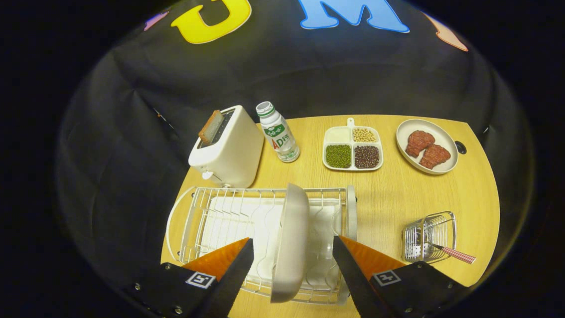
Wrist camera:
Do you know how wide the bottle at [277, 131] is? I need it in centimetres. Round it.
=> Around 6 cm across.
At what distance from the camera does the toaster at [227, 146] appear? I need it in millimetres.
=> 328 mm, roughly.
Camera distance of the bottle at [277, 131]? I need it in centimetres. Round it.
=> That's 35 cm.
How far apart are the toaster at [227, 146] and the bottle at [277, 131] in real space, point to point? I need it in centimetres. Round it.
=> Estimated: 12 cm.
